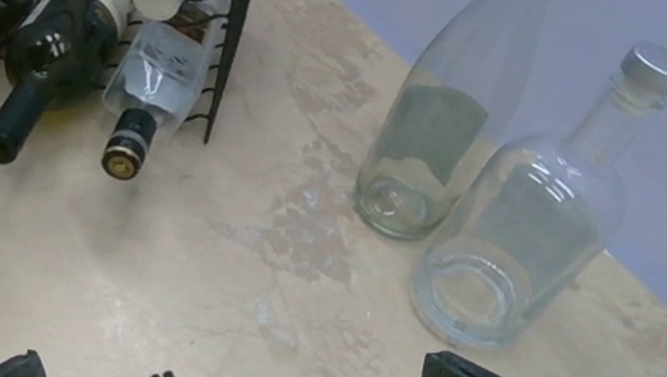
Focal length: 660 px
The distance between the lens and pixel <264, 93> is 658 millimetres.
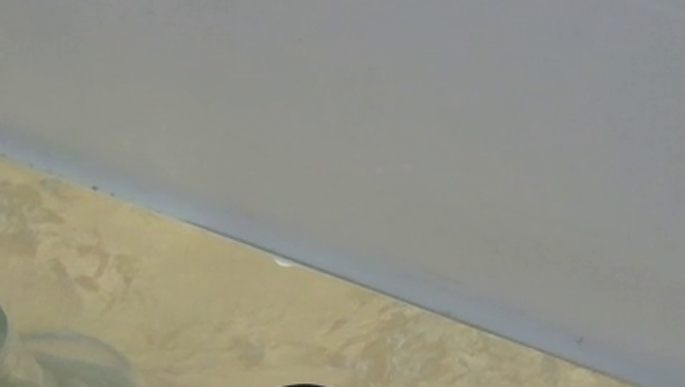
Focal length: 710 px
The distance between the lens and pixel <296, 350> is 436 millimetres.
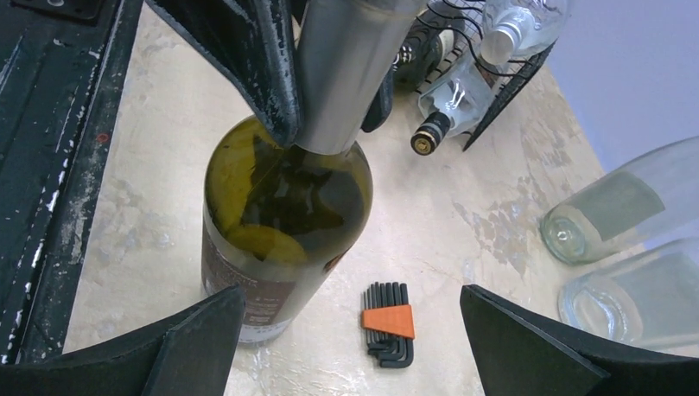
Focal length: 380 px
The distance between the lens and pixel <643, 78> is 587 millimetres.
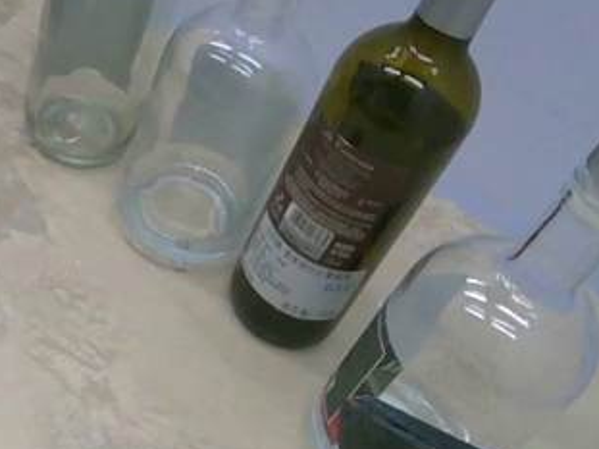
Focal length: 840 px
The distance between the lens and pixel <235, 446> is 472 millimetres.
